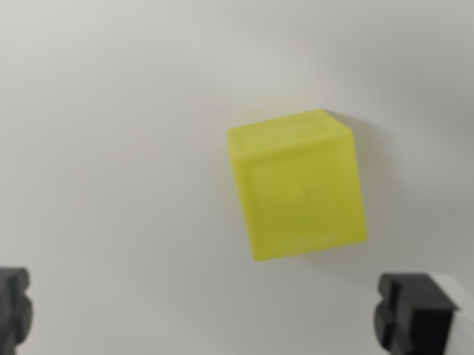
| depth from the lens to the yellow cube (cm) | 20 |
